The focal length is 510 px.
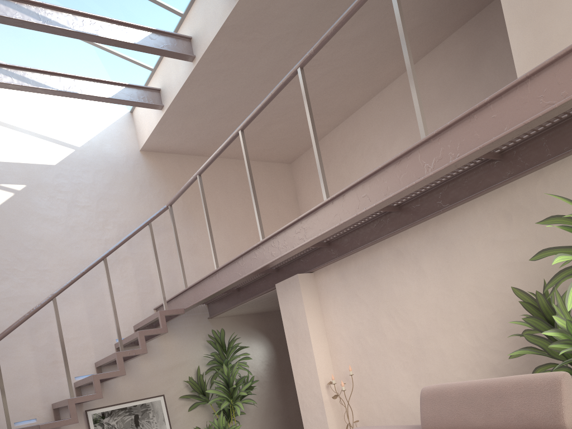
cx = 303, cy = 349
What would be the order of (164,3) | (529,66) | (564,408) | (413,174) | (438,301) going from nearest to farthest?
1. (564,408)
2. (413,174)
3. (529,66)
4. (438,301)
5. (164,3)

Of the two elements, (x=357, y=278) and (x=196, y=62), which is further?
(x=196, y=62)

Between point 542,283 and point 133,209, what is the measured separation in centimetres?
497

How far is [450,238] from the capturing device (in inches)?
137

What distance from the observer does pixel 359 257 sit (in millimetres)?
4241

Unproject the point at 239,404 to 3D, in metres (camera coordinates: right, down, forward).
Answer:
(-0.71, 0.61, 5.65)

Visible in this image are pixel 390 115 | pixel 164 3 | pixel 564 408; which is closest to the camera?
pixel 564 408

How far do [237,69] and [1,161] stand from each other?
108 inches

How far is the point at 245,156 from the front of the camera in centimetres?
412

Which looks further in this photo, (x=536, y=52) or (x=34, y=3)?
(x=34, y=3)

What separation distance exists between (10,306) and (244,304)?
2475 mm

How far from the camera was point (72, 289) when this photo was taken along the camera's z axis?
5728 millimetres

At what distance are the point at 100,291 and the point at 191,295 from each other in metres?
1.32

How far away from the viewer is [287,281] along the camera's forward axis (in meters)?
4.81

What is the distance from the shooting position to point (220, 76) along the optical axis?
5197mm

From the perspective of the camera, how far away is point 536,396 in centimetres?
216

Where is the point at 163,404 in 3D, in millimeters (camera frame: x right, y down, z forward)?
(-1655, 646, 6020)

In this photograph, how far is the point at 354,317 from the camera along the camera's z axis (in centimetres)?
439

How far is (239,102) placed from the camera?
5751 mm

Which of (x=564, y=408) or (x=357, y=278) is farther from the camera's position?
(x=357, y=278)

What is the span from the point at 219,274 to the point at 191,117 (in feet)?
7.58

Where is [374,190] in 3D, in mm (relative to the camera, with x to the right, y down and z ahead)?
(428, -957, 3035)

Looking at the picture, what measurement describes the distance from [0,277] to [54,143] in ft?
5.63
